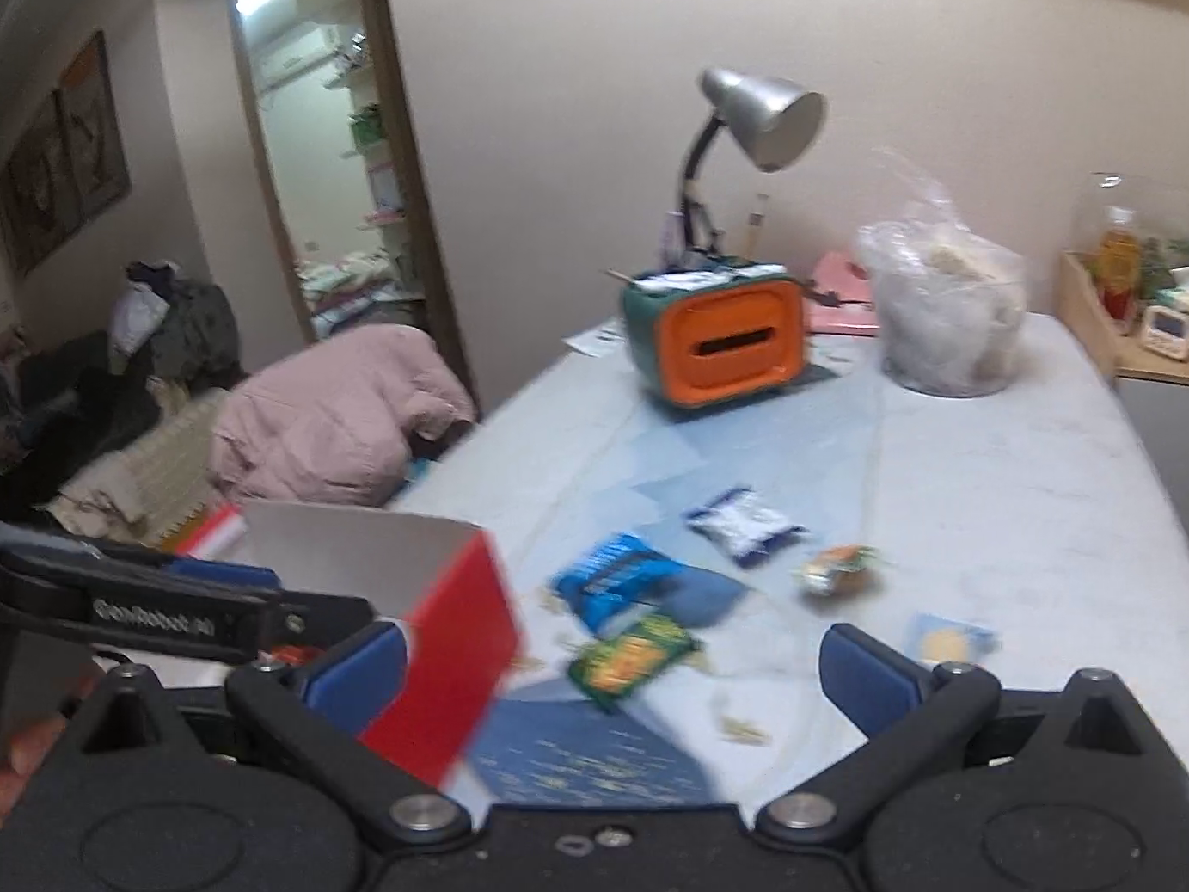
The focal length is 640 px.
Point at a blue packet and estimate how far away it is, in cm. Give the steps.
Location: (622, 574)
Edges: (572, 610), (656, 551)
Size in the image = √((656 - 572)² + (610 - 551)²) = 103 px
Actual size ≈ 7.8 cm
Distance = focal length × actual size / size in the image = 640 × 7.8 / 103 = 48.5 cm
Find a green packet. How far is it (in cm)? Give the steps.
Location: (608, 671)
Edges: (583, 691), (675, 623)
Size in the image = √((675 - 583)² + (691 - 623)²) = 114 px
Actual size ≈ 7.9 cm
Distance = focal length × actual size / size in the image = 640 × 7.9 / 114 = 44.4 cm
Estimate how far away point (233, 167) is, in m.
1.690
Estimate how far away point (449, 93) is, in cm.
112.2
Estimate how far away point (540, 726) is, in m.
0.392
